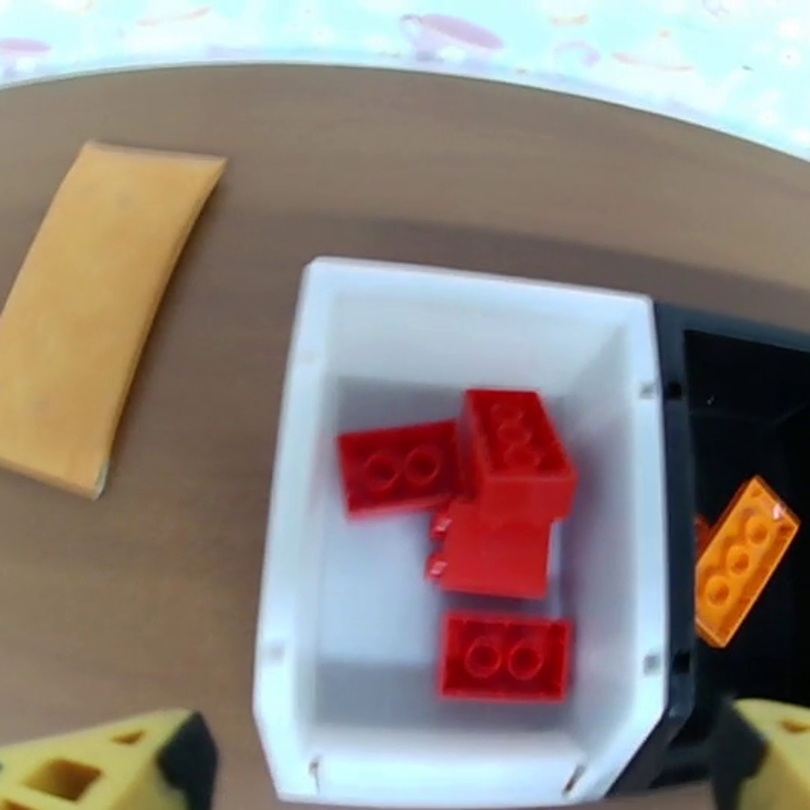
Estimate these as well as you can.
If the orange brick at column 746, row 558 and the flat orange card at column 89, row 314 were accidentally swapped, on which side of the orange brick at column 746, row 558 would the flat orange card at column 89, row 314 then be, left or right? right
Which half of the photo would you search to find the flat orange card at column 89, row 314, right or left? left
